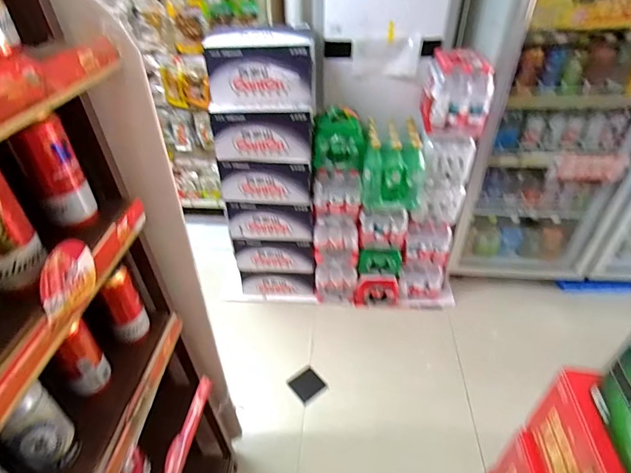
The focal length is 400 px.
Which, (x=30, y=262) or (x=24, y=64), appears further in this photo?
(x=30, y=262)

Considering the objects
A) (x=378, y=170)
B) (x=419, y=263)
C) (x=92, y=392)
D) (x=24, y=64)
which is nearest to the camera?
(x=24, y=64)

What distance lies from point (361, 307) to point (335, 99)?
931 mm

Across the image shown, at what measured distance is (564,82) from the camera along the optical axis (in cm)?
145.3

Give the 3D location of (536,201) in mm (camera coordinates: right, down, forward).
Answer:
(985, -154, 1797)

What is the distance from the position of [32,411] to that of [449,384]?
4.549 feet

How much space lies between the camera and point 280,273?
1801 millimetres

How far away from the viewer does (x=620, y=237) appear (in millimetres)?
1711

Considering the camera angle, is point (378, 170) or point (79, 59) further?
point (378, 170)

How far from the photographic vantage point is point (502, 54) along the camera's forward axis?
129.7cm

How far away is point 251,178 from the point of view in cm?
148.4

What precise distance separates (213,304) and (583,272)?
66.54 inches

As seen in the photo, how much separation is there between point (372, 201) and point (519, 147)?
655 mm

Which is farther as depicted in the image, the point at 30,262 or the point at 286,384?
the point at 286,384

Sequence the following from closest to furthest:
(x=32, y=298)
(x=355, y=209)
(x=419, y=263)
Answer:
(x=32, y=298) → (x=355, y=209) → (x=419, y=263)

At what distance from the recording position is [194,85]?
77.77 inches

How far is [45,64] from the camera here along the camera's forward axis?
42.3 cm

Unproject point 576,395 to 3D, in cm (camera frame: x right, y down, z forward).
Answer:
(46.6, 28.4, 72.2)

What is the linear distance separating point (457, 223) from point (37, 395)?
61.01 inches

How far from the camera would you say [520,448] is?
2.885 feet

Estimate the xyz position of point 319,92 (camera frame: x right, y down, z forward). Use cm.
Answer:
(1.2, -55.4, 152.9)

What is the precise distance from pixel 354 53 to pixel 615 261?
4.921 ft

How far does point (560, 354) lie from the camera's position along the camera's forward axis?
1894mm
